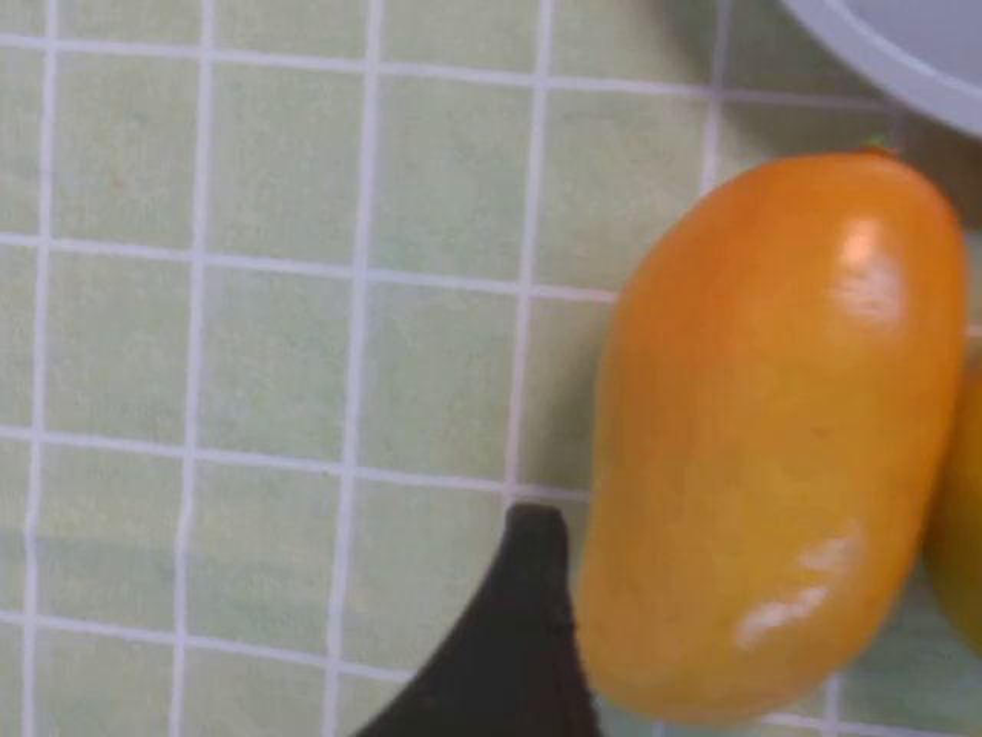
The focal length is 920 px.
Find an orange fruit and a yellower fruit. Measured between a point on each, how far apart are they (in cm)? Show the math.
Orange fruit: pixel (783, 432), depth ~ 15.7 cm
Yellower fruit: pixel (967, 508), depth ~ 16.8 cm
Gap across the image ~ 3.9 cm
Depth gap = 16.8 - 15.7 = 1.1 cm
Total distance = sqrt(gap across the image**2 + depth gap**2) = sqrt(3.9**2 + 1.1**2) = 4.1 cm
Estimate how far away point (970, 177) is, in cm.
20.1
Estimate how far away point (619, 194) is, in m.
0.21
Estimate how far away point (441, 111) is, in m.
0.22
